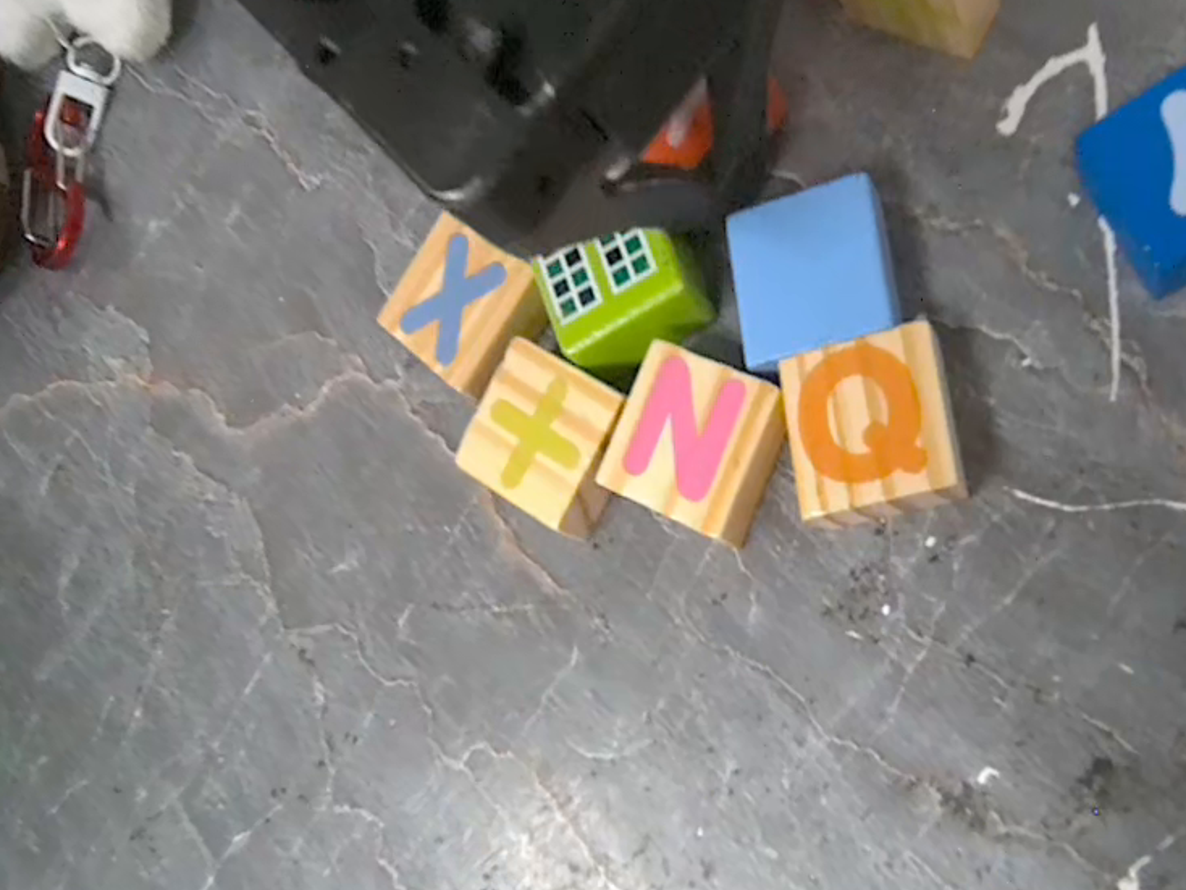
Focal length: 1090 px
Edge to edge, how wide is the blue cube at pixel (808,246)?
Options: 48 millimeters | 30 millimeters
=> 30 millimeters
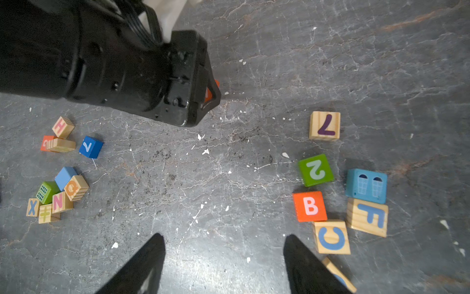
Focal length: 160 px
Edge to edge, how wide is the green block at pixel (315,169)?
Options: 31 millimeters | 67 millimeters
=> 31 millimeters
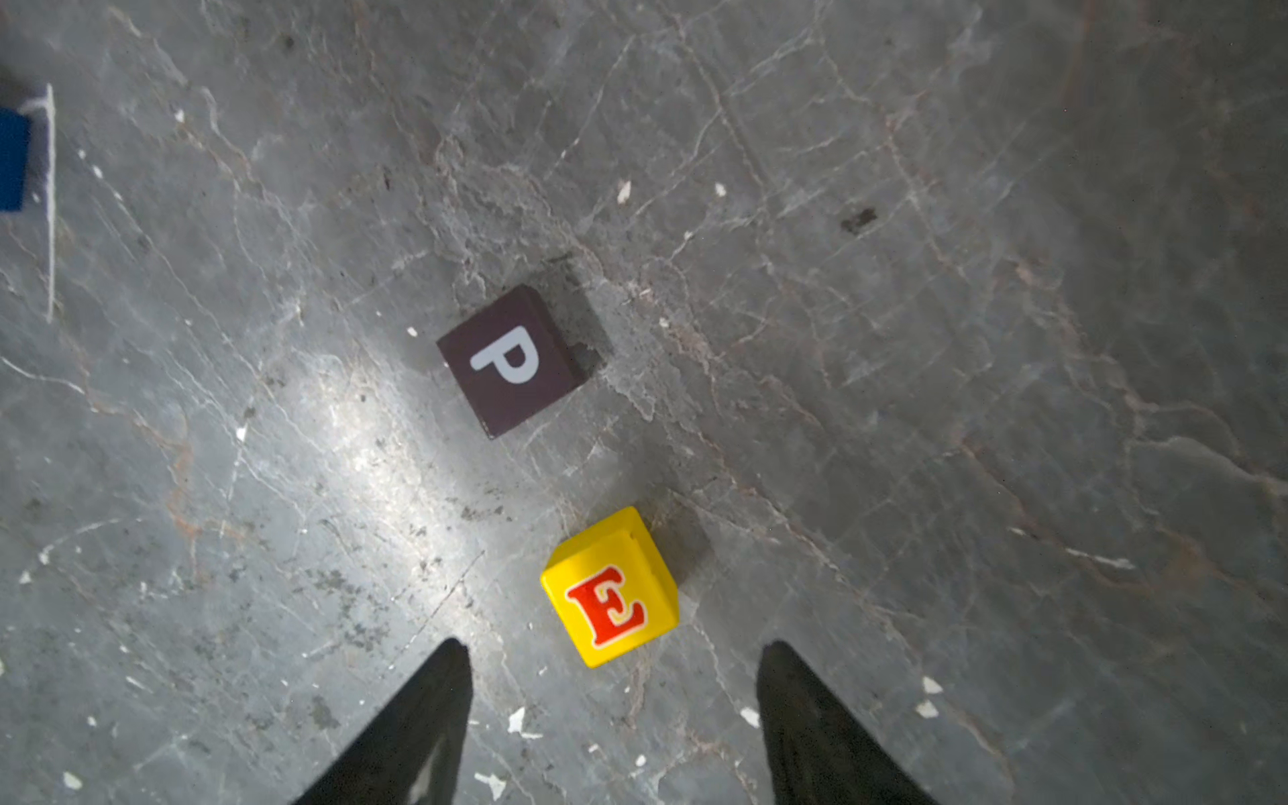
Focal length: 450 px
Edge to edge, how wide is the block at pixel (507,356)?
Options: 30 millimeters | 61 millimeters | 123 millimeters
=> 30 millimeters
